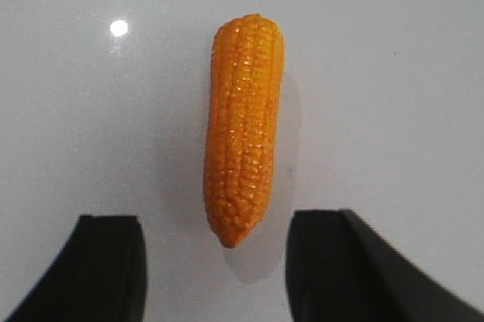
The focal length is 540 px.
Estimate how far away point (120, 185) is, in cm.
33.3
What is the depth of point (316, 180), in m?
0.33
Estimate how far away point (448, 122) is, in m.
0.33
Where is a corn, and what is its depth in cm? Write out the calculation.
Position in the image: (248, 43)
Edges: (234, 245), (250, 15)
Span in pixels = sqrt((250 - 234)**2 + (245 - 15)**2) = 231 px
Real span ~ 13.4 cm
Depth = focal length * real span / span in pixels = 540 * 13.4 / 231 = 31.3 cm
